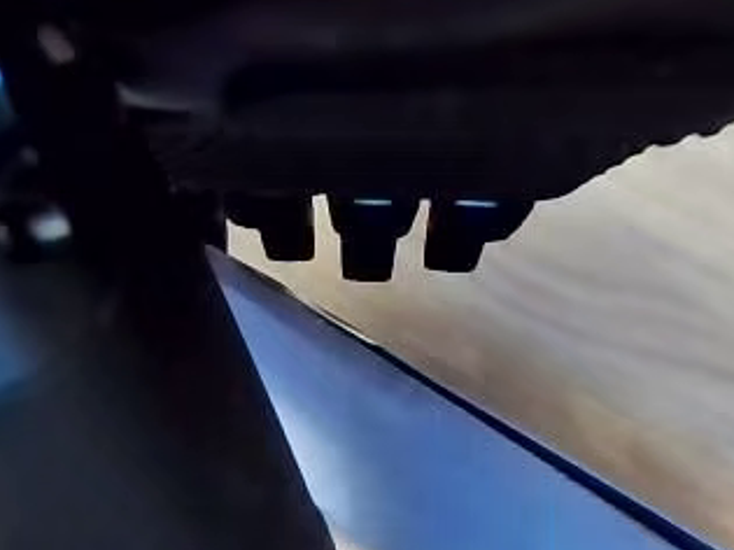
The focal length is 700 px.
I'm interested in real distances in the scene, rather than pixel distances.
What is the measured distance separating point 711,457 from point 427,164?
203 mm

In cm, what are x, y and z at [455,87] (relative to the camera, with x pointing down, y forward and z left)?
(-1.4, 5.7, -0.7)

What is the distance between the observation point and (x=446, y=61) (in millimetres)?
54

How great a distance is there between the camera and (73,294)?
5.1cm

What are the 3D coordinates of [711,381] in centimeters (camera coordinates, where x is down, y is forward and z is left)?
(3.1, 20.9, -10.2)

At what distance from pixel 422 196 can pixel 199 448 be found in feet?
0.116

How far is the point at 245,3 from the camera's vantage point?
1.90 inches

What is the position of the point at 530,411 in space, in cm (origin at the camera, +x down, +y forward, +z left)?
(5.2, 26.7, -6.3)

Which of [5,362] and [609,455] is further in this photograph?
[609,455]

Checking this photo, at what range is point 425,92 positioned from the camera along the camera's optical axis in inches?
2.24

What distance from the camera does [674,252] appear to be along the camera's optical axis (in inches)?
7.57

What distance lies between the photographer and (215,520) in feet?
0.194

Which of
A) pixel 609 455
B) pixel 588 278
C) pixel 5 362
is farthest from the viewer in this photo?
pixel 609 455

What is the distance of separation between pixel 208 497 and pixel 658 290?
0.173m

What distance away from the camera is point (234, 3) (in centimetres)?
4.8

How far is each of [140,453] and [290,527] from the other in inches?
0.73

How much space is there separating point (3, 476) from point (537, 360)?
0.216 m

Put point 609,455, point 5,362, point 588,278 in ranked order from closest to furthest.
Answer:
point 5,362, point 588,278, point 609,455

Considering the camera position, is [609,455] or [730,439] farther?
[609,455]

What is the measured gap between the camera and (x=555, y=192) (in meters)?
0.076

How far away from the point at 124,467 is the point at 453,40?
40 mm

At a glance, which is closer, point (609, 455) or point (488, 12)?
point (488, 12)

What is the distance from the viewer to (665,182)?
0.601 ft
